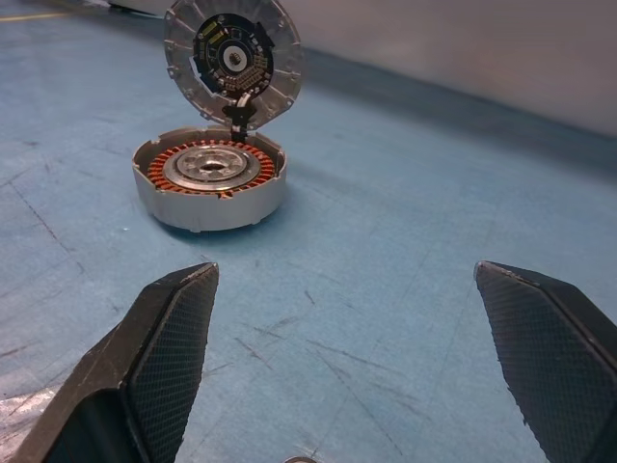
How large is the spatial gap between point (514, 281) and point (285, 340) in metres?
0.12

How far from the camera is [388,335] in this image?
18.9cm

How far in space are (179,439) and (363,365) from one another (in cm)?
11.2

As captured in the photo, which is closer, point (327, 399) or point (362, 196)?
point (327, 399)

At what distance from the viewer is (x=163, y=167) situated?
243 millimetres

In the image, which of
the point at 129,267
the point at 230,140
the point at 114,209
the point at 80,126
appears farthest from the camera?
the point at 80,126

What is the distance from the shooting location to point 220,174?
240 millimetres

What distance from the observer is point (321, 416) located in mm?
154

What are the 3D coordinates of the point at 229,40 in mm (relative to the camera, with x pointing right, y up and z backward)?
(-48, 123, -245)

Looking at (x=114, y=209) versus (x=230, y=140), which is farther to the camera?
(x=230, y=140)

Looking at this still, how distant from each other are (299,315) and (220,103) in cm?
16.6

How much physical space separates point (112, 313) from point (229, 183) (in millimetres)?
98

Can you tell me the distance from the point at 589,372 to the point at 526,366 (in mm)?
18

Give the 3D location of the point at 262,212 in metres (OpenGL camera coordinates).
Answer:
(-0.026, 0.012, -0.239)

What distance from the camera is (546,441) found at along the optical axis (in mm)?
74

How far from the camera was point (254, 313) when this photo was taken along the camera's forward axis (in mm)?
192

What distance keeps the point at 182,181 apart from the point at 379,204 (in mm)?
140

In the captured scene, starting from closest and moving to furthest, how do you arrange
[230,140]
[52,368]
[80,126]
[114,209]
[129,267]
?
[52,368]
[129,267]
[114,209]
[230,140]
[80,126]

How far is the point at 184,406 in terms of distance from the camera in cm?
8.0

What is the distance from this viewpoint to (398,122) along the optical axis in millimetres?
420

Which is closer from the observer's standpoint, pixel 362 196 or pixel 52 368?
pixel 52 368

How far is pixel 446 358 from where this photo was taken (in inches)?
7.16

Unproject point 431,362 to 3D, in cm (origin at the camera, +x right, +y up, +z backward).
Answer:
(6.0, -6.1, -17.9)
